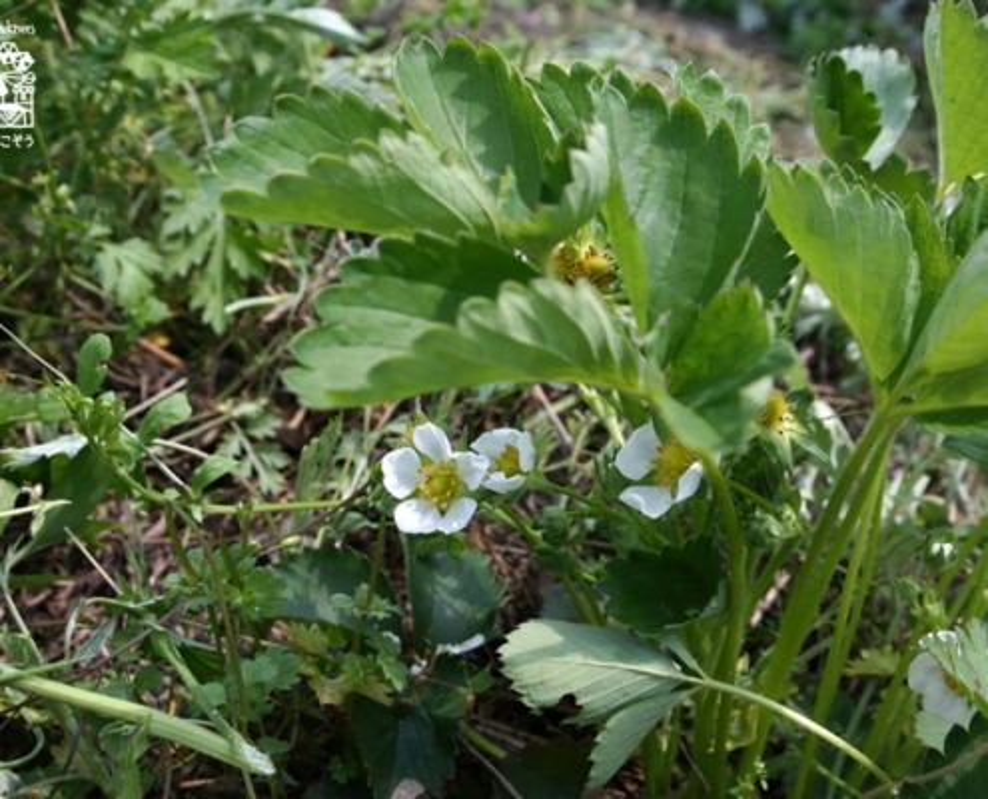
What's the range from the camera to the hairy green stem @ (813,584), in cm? 43.7 cm
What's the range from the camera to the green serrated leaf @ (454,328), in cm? 34.5 cm
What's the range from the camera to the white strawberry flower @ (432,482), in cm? 43.7 cm
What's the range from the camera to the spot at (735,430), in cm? 34.8 cm
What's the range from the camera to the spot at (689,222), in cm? 39.8 cm
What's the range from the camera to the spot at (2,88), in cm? 60.2 cm
